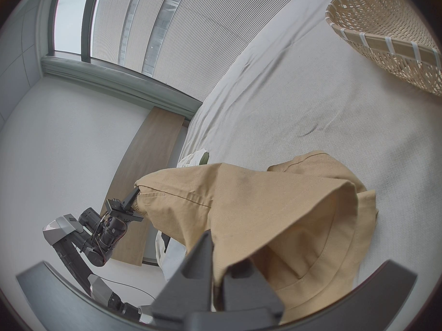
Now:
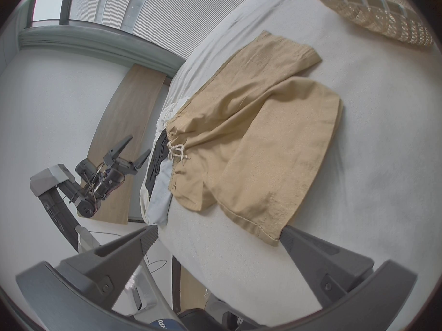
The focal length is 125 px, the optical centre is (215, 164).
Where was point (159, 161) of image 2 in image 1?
hidden
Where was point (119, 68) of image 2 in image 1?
[140, 110]
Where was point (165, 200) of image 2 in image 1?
[180, 259]
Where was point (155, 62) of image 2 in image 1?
[174, 106]
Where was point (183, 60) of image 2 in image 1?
[200, 103]
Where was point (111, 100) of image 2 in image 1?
[132, 142]
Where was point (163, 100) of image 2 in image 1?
[182, 143]
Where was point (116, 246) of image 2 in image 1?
on the gripper
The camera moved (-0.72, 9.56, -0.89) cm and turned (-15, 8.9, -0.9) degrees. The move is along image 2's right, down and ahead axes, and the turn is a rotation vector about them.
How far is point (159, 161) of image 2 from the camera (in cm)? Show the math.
Match in image 1: hidden, so can't triangulate
Depth ≈ 52.0 cm
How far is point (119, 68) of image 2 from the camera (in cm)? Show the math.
Match in image 1: (140, 110)
Lens distortion: too large to triangulate
Depth ≈ 91.7 cm
